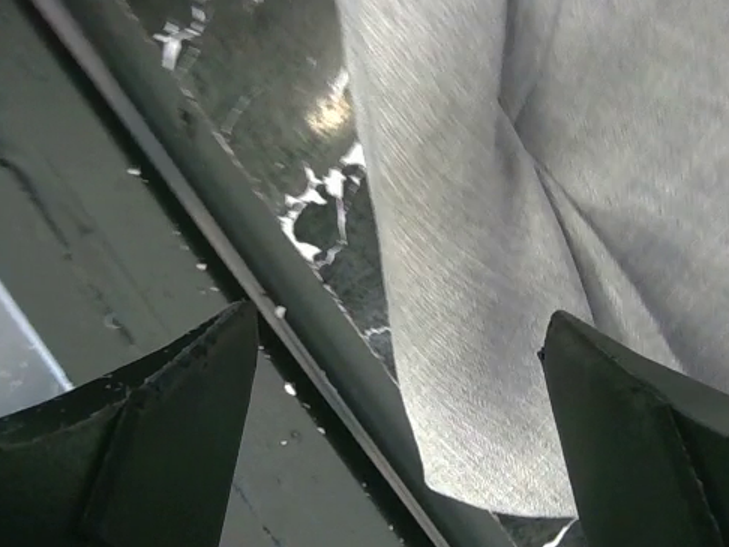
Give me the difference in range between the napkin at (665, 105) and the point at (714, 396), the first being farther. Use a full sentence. Depth-wise, the napkin at (665, 105) exceeds the point at (714, 396) by 2.6 inches.
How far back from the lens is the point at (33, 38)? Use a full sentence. From the viewpoint of this photo, the point at (33, 38) is 10.0 inches away.
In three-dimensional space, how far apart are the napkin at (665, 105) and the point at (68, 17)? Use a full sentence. distance from the napkin at (665, 105) to the point at (68, 17) is roughly 9.3 inches
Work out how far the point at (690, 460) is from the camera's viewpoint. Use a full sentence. The depth of the point at (690, 460) is 2.8 inches.
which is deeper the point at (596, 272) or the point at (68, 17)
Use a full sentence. Of the point at (596, 272) and the point at (68, 17), the one with the larger depth is the point at (68, 17).
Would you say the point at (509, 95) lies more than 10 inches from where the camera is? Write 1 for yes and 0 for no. 0
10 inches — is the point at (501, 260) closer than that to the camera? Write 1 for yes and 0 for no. 1
